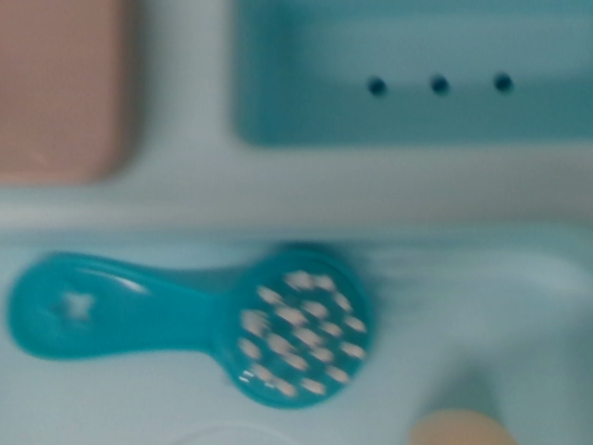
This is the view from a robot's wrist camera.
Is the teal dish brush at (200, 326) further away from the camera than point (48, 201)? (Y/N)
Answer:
Y
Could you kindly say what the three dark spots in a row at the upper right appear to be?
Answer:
Small round holes
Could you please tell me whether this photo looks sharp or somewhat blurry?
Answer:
Somewhat blurry
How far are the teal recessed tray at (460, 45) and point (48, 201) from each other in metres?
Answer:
I'd say 0.107 m.
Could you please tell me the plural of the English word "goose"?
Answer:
Geese
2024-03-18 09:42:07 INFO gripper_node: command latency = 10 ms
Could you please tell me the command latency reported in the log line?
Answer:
10 ms
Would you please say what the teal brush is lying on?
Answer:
The teal brush is lying on a pale blue surface.
